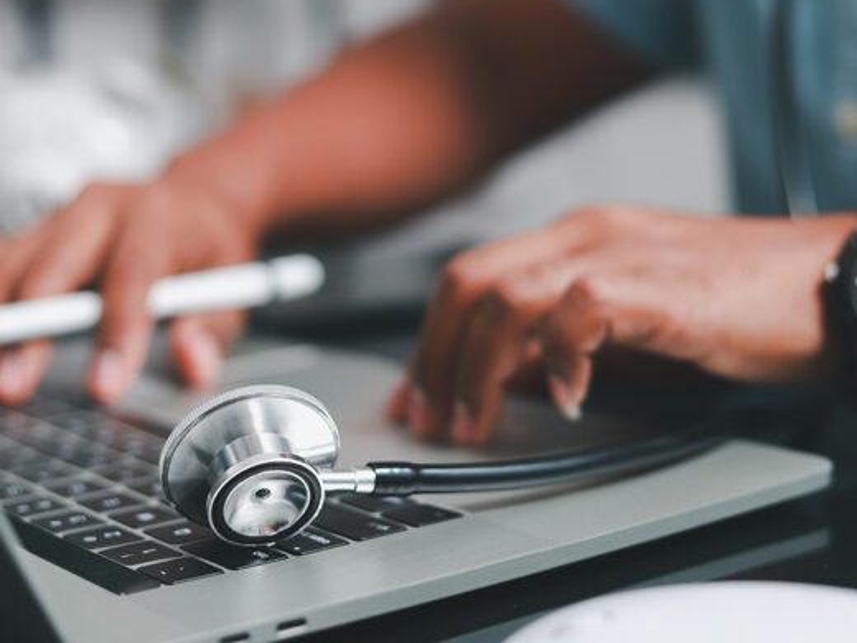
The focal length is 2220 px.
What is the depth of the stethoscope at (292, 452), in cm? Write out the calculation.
Edges: (216, 534), (720, 434)
Real size ≈ 14.2 cm
Size in the image = sqrt((720 - 216)^2 + (534 - 434)^2) = 514 px
Distance = focal length * real size / size in the image = 2220 * 14.2 / 514 = 61.3 cm
